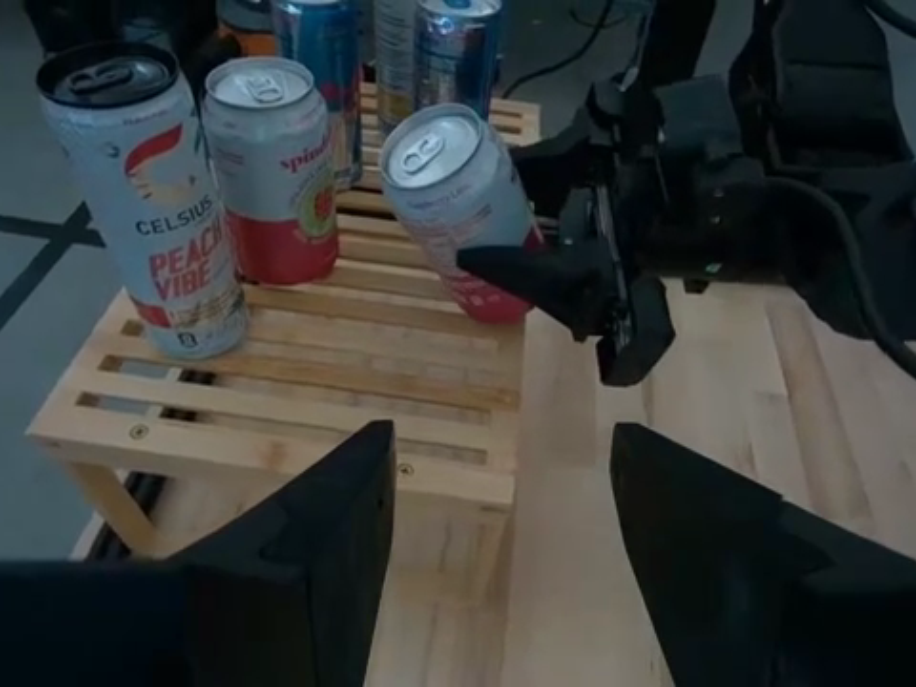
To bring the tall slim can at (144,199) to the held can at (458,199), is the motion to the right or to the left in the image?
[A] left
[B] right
[B]
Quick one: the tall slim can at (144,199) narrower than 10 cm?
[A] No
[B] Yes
[B]
